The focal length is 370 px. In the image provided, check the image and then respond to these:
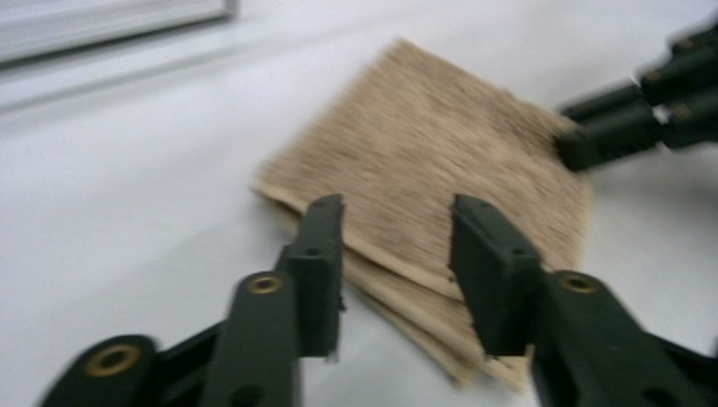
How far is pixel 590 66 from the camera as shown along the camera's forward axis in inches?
10.18

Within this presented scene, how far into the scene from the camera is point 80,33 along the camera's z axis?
188 millimetres

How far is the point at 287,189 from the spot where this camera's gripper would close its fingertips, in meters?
0.05

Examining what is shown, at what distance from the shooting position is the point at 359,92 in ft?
0.60

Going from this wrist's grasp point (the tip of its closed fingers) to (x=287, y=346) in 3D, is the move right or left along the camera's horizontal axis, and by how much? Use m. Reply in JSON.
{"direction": "left", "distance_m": 0.020}

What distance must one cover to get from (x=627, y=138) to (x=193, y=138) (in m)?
0.20

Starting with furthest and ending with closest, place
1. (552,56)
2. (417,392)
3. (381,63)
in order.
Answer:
(552,56) → (381,63) → (417,392)

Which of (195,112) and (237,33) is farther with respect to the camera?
(237,33)

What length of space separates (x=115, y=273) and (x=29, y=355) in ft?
0.10

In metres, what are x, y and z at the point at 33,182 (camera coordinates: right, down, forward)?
(-0.128, -0.008, 0.143)

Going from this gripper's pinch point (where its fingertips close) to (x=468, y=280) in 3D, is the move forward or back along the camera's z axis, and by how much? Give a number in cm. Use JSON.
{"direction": "back", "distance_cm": 2.6}

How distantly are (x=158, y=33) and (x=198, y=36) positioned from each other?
0.02 m

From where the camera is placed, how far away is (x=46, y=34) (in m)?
0.18

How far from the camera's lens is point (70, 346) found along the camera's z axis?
0.12 m

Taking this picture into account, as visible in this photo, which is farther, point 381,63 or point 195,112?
point 381,63

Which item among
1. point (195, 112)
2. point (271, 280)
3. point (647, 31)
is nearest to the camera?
point (271, 280)

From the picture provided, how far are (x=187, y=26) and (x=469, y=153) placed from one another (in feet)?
0.56

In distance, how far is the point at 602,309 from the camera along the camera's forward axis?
62mm

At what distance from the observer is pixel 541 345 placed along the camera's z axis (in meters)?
0.07

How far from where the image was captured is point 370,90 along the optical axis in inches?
7.26

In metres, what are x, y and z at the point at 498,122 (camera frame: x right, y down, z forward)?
(0.071, -0.041, 0.186)

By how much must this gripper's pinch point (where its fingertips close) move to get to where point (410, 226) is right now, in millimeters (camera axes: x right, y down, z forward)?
(10, 1, 25)

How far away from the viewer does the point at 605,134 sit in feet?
0.54

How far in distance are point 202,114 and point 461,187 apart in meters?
0.13

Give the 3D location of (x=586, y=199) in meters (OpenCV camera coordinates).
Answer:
(0.109, -0.002, 0.175)

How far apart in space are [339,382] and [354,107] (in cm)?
11.9
